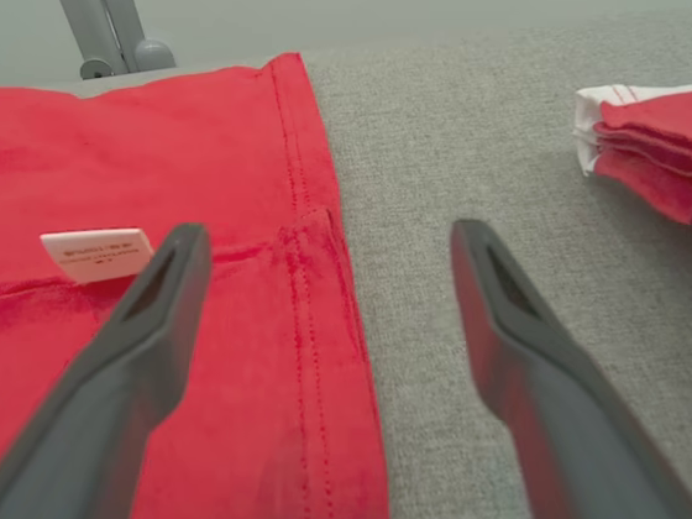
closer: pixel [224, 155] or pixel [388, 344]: pixel [388, 344]
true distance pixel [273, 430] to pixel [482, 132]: 6.1 in
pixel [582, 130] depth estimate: 8.7 in
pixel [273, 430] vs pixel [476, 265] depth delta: 2.6 in
